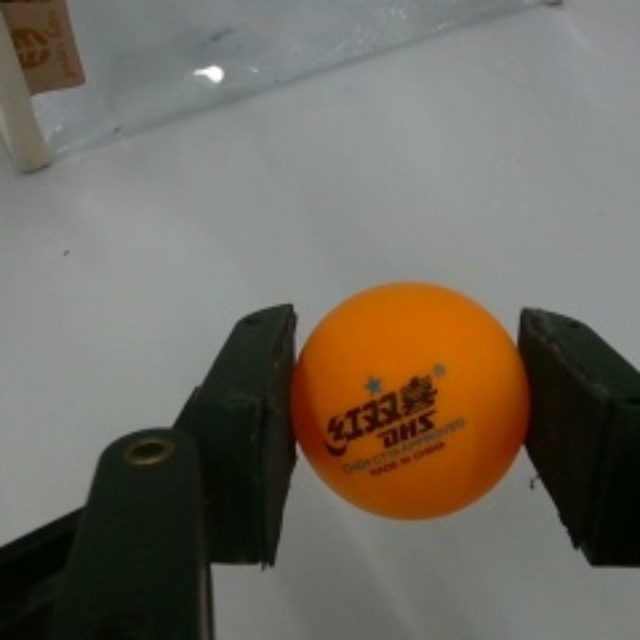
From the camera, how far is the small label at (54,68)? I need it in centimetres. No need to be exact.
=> ~18 centimetres
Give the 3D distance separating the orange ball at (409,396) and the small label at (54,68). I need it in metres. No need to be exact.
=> ~0.17 metres
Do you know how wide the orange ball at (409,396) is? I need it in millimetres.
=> ~32 millimetres
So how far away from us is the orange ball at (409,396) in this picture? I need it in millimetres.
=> ~69 millimetres
